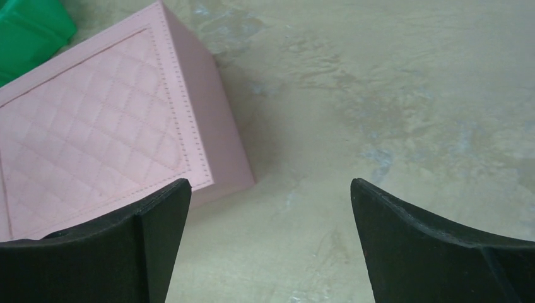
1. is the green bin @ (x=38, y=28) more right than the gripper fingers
no
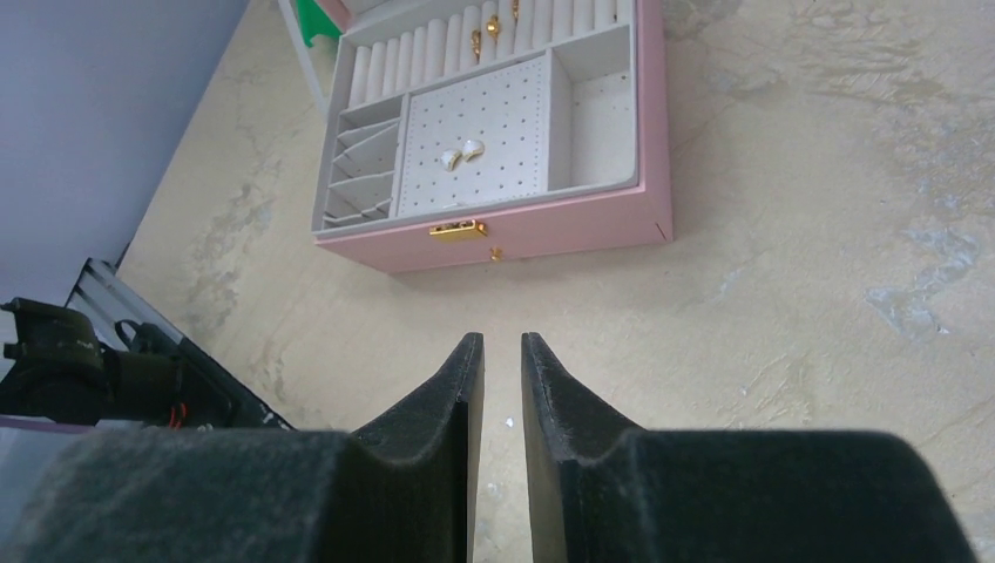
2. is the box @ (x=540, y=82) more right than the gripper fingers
yes
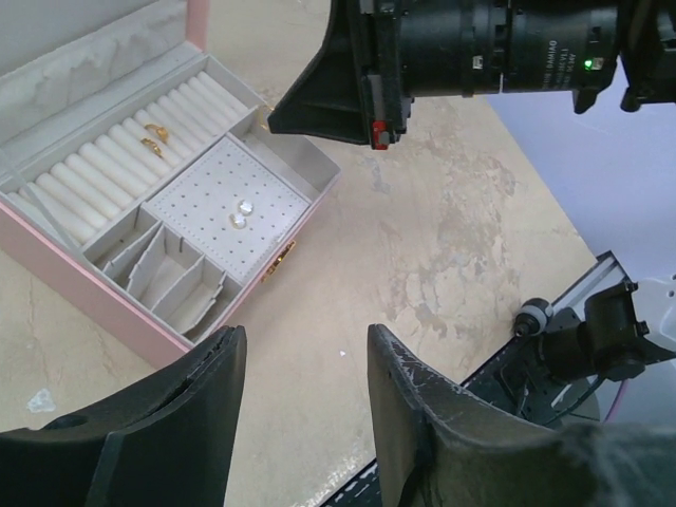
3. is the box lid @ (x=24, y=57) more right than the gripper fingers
no
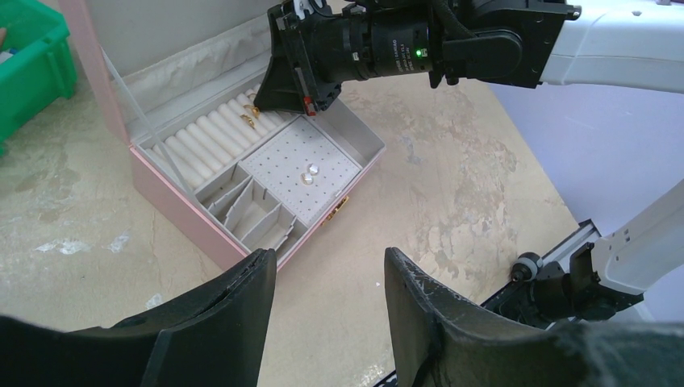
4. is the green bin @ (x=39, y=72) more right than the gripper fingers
no
